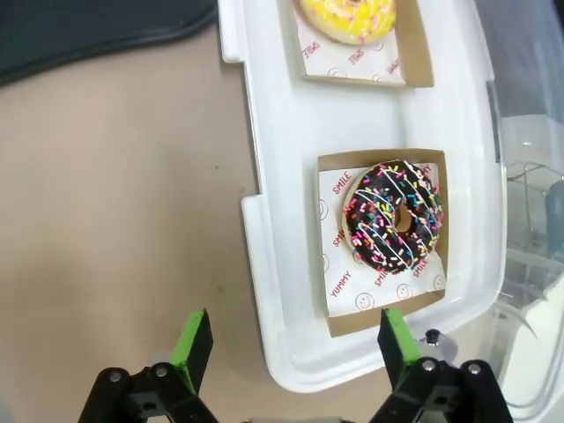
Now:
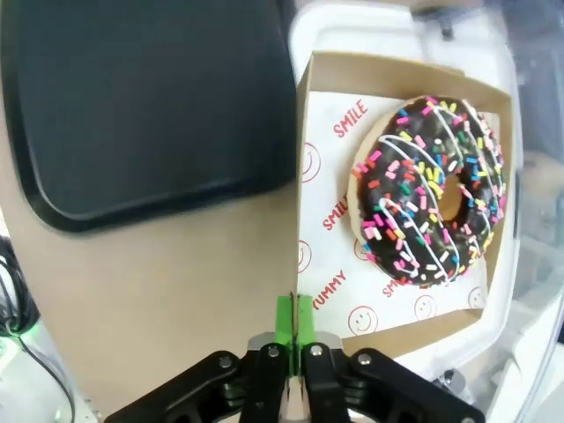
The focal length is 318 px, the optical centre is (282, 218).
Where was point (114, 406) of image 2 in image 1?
out of view
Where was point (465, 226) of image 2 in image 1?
moved
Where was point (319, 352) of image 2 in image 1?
on the gripper
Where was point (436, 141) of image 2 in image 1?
moved
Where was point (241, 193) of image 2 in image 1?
[142, 44]
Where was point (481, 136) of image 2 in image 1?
moved
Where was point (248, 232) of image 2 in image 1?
[145, 88]
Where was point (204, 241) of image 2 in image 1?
[94, 95]
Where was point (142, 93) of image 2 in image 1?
out of view
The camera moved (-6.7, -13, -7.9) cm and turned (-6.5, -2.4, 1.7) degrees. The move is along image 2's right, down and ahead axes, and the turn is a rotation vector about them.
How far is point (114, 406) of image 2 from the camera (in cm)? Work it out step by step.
Match in image 1: out of view, so can't triangulate
Depth by eye ≈ 28.2 cm
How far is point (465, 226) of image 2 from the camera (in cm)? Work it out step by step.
Match in image 1: it moved, so can't triangulate
Depth by eye ≈ 12.7 cm
